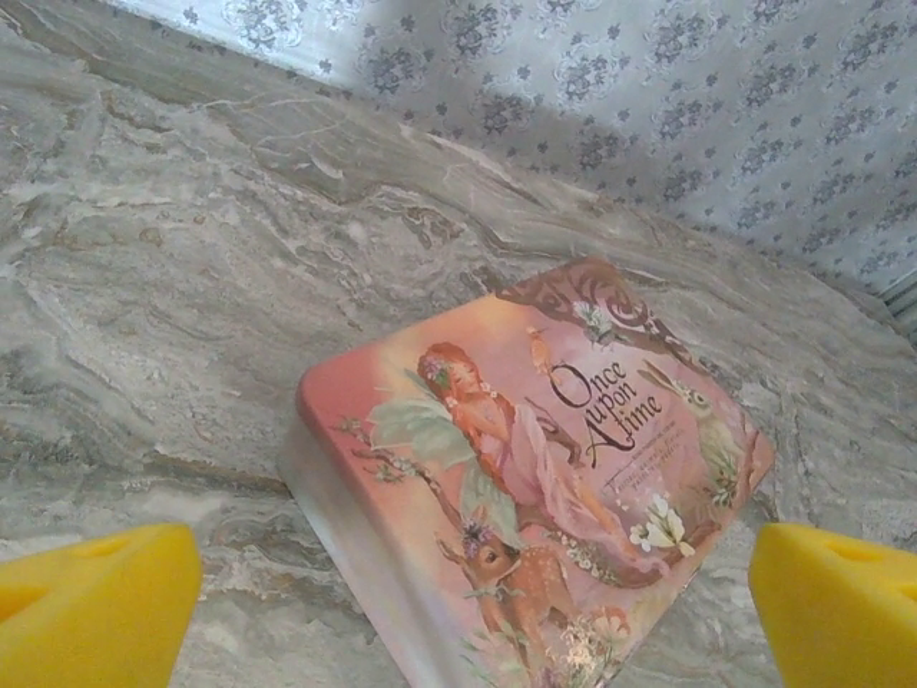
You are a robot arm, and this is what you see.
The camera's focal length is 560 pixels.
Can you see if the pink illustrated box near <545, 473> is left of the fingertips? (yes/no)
no

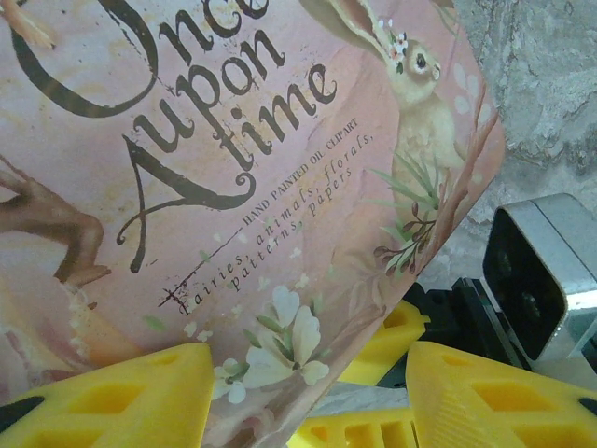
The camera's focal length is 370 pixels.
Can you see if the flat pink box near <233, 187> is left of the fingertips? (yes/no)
yes

